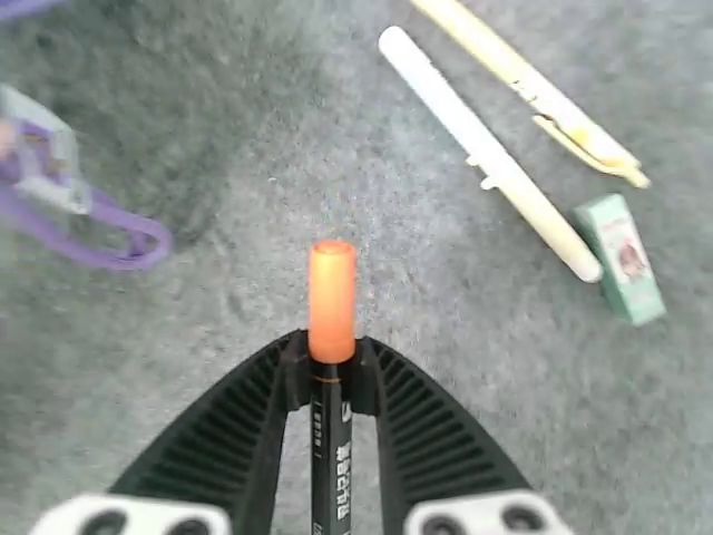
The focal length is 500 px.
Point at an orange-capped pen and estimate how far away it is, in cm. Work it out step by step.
Position in the image: (331, 295)
Endpoints: (331, 240), (331, 363)
Size in the image = 363 - 240 = 123 px
Real size: about 3.1 cm
Distance from the camera = focal length * real size / size in the image = 500 * 3.1 / 123 = 12.6 cm
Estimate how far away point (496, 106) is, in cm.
22.1
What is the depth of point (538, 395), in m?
0.244
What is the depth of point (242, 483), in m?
0.083
